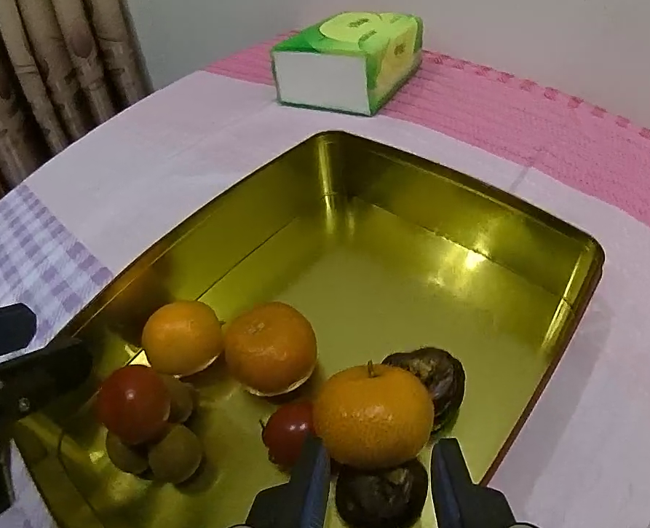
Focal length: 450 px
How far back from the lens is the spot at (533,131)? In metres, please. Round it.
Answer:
0.34 metres
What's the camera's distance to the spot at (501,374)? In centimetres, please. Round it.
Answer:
19 centimetres
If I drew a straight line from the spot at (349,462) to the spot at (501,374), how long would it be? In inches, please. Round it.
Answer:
4 inches
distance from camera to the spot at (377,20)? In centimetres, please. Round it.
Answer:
38 centimetres
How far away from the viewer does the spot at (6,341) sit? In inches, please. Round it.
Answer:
6 inches
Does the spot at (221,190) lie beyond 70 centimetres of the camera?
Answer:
No
